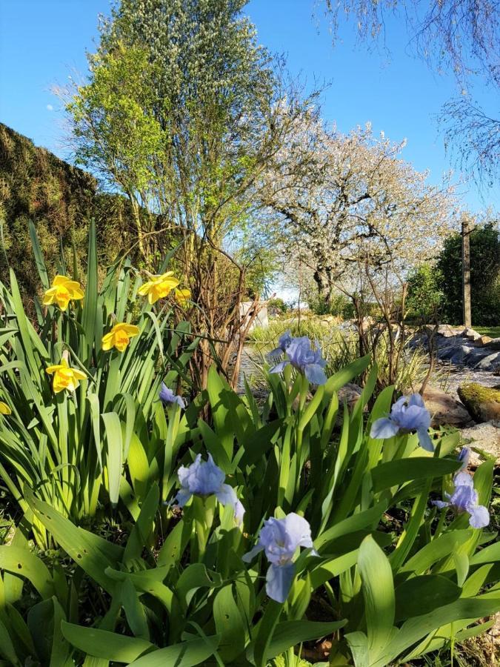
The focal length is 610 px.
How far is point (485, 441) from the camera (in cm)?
228.9
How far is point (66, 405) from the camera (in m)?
1.572
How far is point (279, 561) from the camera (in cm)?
101.9
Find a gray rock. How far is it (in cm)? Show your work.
Location: (445, 408)
Endpoints: (424, 392), (467, 425)
Span in the image = sqrt((467 - 424)^2 + (425 - 392)^2) = 54 px
Real span: about 24.7 cm
Distance from the camera = focal length * real span / span in the image = 610 * 24.7 / 54 = 279.0 cm
